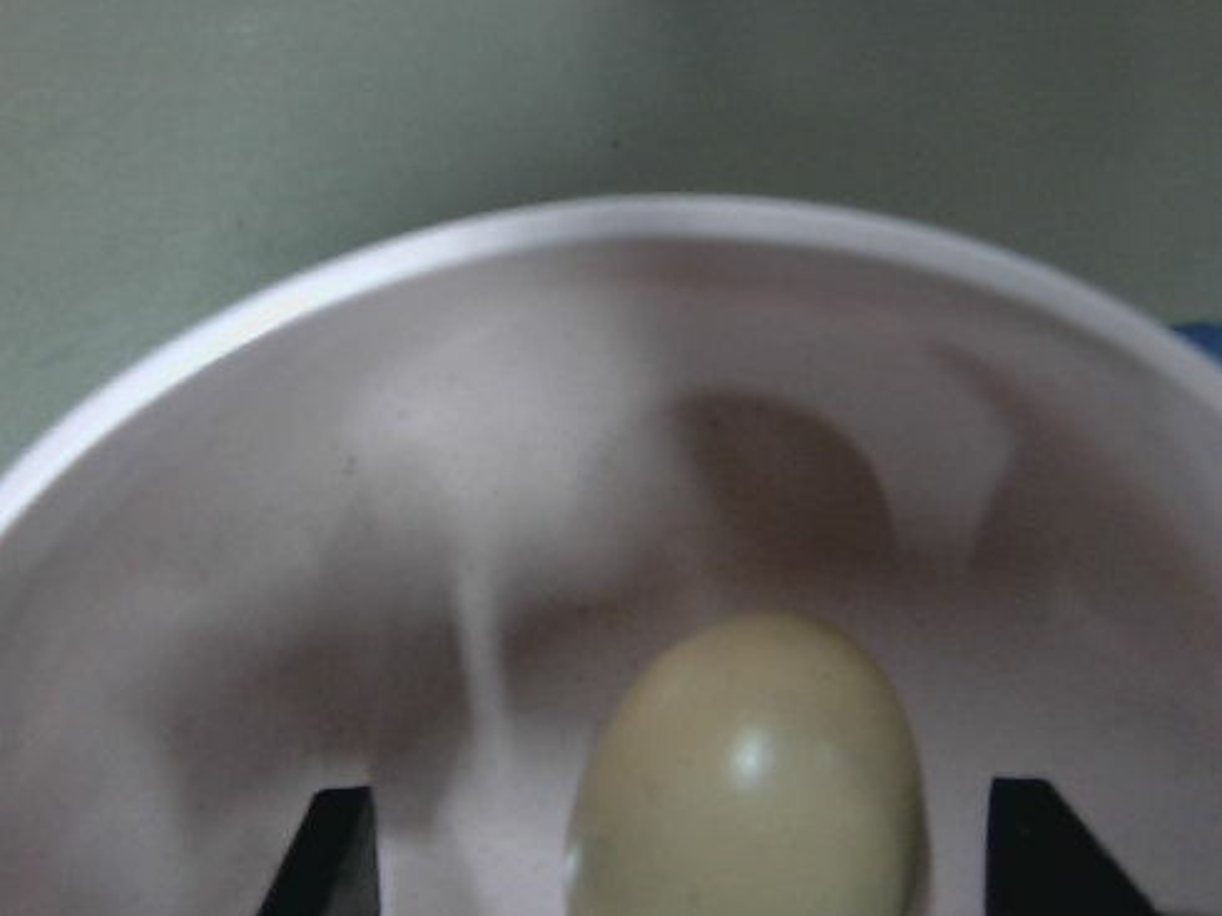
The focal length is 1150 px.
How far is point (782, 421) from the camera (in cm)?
14.7
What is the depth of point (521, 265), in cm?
9.5
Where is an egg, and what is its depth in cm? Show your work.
Location: (745, 832)
Opposite edges: (573, 811), (919, 811)
Span in pixels = 919 - 573 = 346 px
True span ≈ 4.1 cm
Distance = focal length * true span / span in pixels = 1150 * 4.1 / 346 = 13.6 cm
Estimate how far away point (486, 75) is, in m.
0.16
